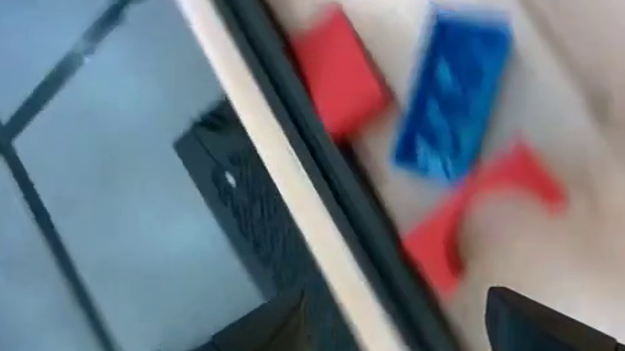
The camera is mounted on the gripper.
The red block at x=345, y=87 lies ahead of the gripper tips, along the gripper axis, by 0.100 metres.
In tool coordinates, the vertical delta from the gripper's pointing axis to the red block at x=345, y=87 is 0.048 metres up.
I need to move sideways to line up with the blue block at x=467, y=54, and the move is 0.032 metres right.
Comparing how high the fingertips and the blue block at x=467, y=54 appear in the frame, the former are lower.
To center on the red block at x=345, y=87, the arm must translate left.
